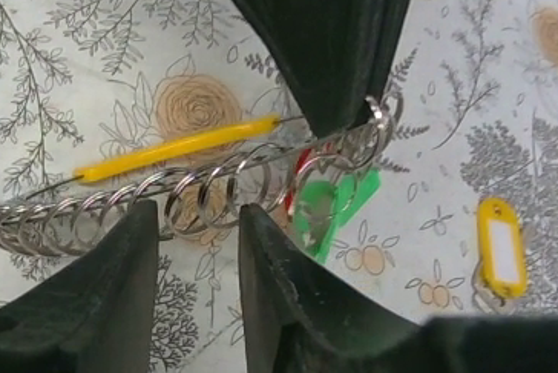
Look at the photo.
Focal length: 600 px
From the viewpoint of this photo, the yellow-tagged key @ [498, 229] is 28.4 cm away.
